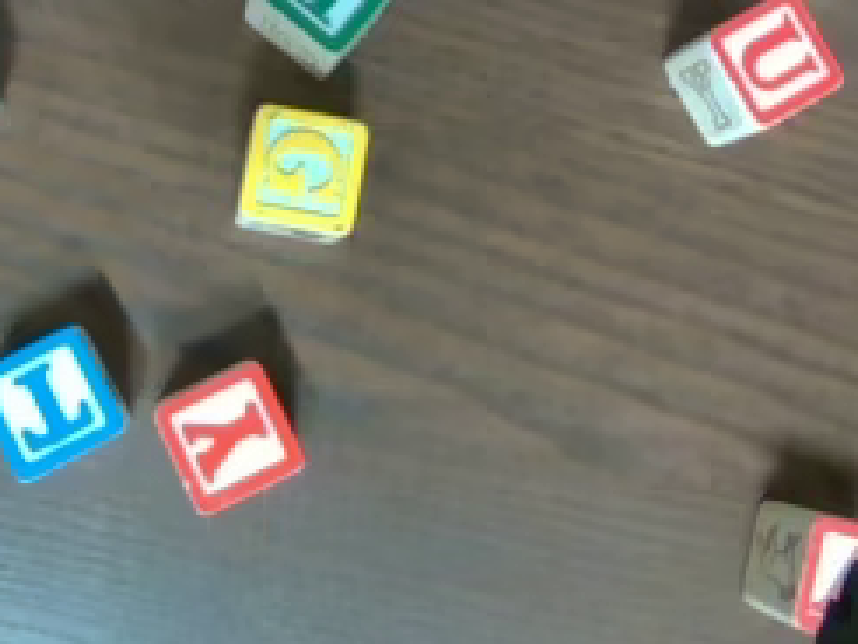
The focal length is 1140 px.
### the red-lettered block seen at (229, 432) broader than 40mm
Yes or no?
no

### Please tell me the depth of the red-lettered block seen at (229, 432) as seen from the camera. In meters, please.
0.287m

